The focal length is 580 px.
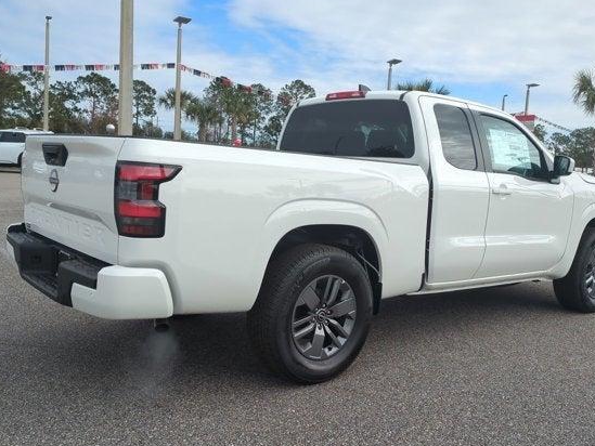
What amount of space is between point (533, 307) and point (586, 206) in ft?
3.60

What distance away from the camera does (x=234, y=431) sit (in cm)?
288

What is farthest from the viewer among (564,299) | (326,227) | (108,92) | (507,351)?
(108,92)

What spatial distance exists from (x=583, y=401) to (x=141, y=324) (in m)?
3.11

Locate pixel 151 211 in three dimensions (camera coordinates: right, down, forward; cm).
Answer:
(-69, -5, 275)

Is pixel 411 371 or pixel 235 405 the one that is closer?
pixel 235 405

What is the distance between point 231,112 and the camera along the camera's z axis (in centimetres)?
5771

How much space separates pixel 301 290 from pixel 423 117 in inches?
65.1

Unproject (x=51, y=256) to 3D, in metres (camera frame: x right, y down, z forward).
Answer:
(-1.44, 0.19, 3.40)

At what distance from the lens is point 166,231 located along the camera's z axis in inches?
109

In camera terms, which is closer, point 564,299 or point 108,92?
point 564,299

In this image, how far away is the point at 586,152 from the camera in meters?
78.6

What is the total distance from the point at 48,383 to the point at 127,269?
3.62 feet

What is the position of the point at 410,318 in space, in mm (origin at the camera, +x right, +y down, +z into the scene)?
(986, 838, 5061)

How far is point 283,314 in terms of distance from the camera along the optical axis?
3.21 metres

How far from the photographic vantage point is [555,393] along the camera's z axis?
346cm

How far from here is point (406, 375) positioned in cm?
368

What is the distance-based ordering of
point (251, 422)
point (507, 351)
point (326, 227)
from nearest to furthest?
point (251, 422), point (326, 227), point (507, 351)

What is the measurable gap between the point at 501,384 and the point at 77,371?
2593 mm

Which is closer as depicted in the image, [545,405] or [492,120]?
[545,405]

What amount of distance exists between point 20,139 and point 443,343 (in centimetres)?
2178

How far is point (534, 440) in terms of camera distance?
2.87 m

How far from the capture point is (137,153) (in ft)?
8.95
